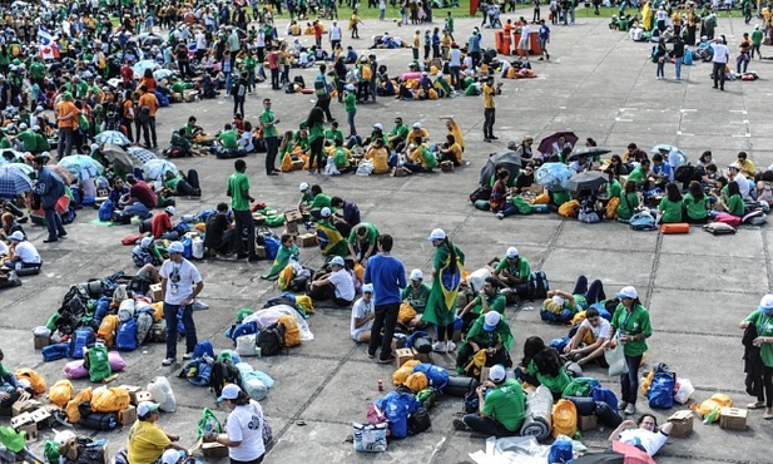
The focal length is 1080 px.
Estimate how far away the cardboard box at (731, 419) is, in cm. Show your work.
Edges: (719, 419), (747, 419)
True size ≈ 32.4 cm
Apparent size = 747 − 719 = 28 px
Depth = focal length × true size ÷ apparent size = 1080 × 32.4 ÷ 28 = 1249.7 cm
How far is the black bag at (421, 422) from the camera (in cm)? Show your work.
Edges: (420, 407), (420, 433)
True size ≈ 29.6 cm
Apparent size = 433 − 407 = 26 px
Depth = focal length × true size ÷ apparent size = 1080 × 29.6 ÷ 26 = 1229.5 cm
